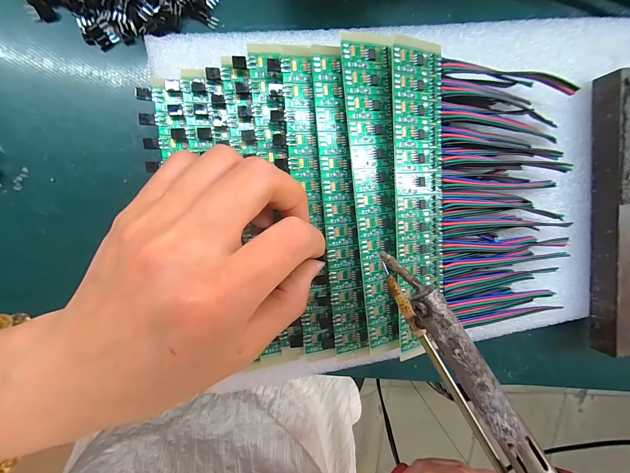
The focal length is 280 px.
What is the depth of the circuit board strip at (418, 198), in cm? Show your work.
Edges: (414, 39), (420, 353)
Real size ≈ 16.7 cm
Size in pixels = sqrt((420 - 414)^2 + (353 - 39)^2) = 314 px
Distance from the camera = focal length * real size / size in pixels = 280 * 16.7 / 314 = 14.9 cm
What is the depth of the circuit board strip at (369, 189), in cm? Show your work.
Edges: (363, 34), (375, 348)
Real size ≈ 16.6 cm
Size in pixels = sqrt((375 - 363)^2 + (348 - 34)^2) = 314 px
Distance from the camera = focal length * real size / size in pixels = 280 * 16.6 / 314 = 14.8 cm
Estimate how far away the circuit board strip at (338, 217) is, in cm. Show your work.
Edges: (323, 48), (352, 350)
Real size ≈ 16.4 cm
Size in pixels = sqrt((352 - 323)^2 + (350 - 48)^2) = 303 px
Distance from the camera = focal length * real size / size in pixels = 280 * 16.4 / 303 = 15.2 cm
